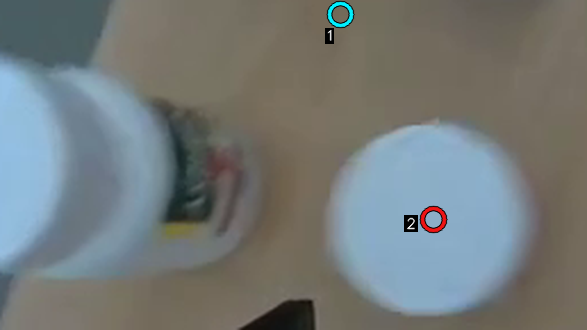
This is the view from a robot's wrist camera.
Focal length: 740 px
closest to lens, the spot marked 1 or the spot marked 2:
the spot marked 2
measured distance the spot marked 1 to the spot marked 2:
10.3 cm
